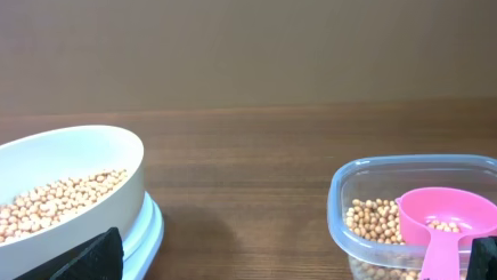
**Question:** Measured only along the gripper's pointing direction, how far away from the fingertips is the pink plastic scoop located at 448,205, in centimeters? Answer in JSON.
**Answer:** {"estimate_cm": 18}

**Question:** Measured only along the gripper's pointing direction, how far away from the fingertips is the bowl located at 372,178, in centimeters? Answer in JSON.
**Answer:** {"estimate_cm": 21}

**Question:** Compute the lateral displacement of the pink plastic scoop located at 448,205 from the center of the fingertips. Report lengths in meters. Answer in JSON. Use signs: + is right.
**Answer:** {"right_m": 0.12}

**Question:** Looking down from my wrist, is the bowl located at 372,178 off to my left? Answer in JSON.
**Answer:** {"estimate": false}

